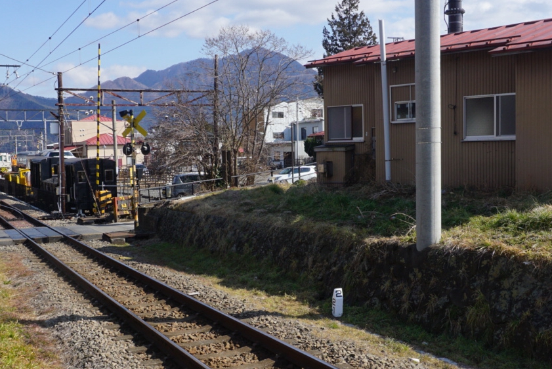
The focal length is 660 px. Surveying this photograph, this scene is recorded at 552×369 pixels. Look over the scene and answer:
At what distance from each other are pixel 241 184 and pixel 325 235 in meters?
15.8

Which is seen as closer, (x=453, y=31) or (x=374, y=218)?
(x=374, y=218)

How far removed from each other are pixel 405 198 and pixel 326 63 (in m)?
5.65

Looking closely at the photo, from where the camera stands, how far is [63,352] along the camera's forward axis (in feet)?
27.7

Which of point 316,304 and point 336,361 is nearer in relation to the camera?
point 336,361

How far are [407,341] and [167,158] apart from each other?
31.8 meters

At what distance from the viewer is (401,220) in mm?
11937

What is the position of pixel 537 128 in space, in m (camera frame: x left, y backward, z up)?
(-5.00, -12.66, 1.07)

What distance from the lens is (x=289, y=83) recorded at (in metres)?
35.7

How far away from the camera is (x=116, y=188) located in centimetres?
2850

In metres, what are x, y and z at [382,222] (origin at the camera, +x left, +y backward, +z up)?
(-1.97, -12.10, -0.71)

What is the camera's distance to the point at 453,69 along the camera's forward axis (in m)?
14.7

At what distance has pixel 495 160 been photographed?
45.2 ft

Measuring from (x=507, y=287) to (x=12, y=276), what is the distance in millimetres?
10660

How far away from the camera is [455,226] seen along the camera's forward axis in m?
10.7

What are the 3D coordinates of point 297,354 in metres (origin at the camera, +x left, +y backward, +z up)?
(-0.25, -7.45, -1.94)

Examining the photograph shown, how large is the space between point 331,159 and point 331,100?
1672 mm

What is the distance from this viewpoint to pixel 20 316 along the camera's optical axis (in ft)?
34.5

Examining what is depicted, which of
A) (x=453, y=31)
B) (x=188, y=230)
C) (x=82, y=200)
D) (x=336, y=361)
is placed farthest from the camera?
(x=82, y=200)

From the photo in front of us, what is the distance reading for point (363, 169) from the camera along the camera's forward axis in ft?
55.6

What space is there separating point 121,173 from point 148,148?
4.99 metres

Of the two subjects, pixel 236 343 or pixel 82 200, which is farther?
pixel 82 200

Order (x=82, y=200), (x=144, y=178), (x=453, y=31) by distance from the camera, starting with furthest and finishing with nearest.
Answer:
1. (x=144, y=178)
2. (x=82, y=200)
3. (x=453, y=31)
